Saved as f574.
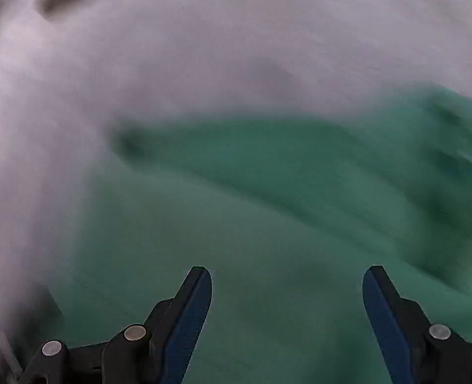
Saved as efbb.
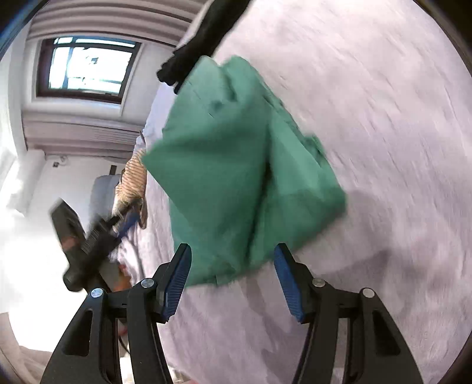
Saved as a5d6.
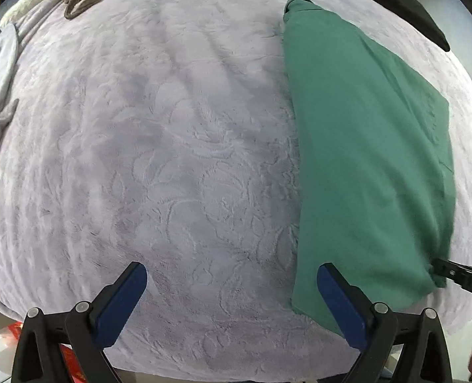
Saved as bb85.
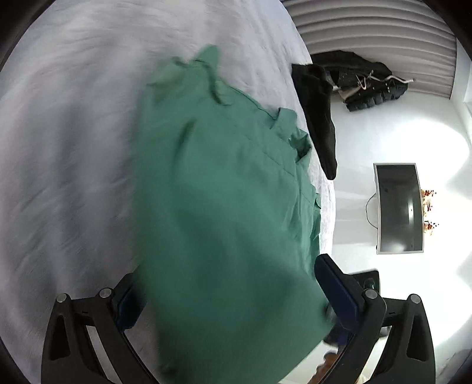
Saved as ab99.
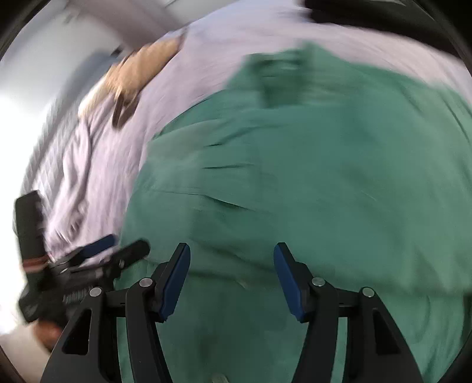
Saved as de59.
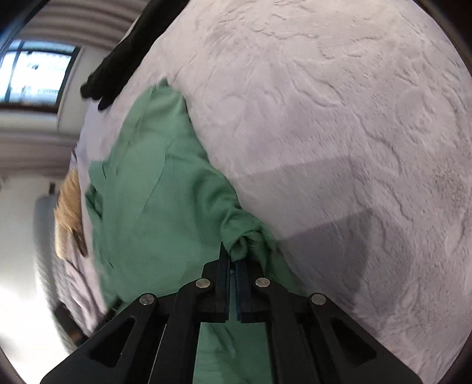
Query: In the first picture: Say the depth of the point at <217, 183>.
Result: 16 cm.
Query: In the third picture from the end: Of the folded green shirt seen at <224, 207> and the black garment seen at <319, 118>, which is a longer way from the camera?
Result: The black garment.
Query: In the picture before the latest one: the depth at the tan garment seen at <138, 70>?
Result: 48 cm.
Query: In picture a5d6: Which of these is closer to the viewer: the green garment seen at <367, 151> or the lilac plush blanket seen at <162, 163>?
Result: The green garment.
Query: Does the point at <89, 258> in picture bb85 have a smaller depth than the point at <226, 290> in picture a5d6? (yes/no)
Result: Yes.
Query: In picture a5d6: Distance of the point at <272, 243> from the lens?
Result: 15 cm.
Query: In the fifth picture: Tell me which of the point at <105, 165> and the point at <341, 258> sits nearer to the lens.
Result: The point at <341, 258>.
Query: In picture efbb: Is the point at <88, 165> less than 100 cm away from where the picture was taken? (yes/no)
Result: No.
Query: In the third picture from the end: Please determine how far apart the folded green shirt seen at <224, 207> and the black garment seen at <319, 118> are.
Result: 46 cm.
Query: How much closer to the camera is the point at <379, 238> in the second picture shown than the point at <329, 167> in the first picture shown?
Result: 8 cm.
